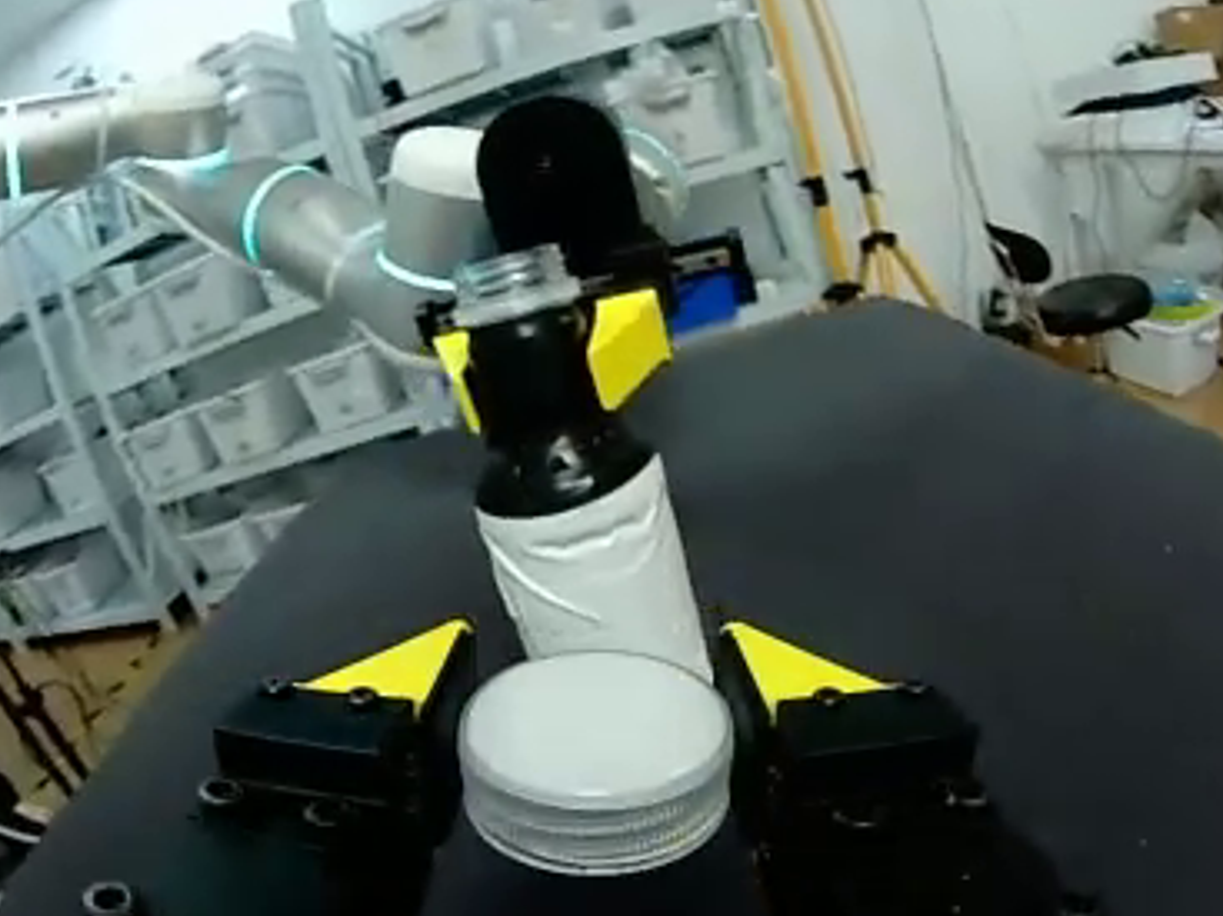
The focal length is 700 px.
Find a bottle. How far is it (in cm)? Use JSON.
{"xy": [574, 517], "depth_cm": 20.2}
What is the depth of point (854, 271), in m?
2.162
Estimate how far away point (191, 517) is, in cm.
214.0
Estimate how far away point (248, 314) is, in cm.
184.3
